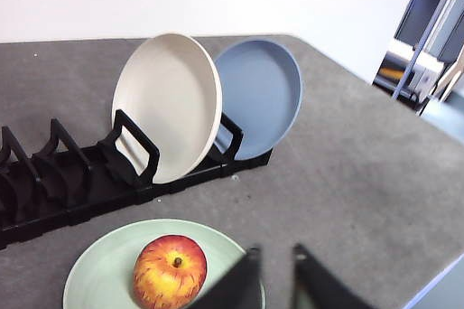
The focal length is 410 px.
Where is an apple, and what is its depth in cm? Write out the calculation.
Pixel: (169, 276)
Opposite edges: (134, 273), (206, 273)
Apparent size = 206 − 134 = 72 px
True size ≈ 6.9 cm
Distance from the camera = focal length × true size ÷ apparent size = 410 × 6.9 ÷ 72 = 39.3 cm
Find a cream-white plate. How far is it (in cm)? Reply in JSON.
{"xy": [167, 90], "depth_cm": 57.0}
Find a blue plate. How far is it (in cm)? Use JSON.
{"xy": [262, 84], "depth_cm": 65.5}
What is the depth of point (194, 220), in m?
0.54
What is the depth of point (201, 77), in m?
0.53
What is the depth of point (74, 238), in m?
0.47
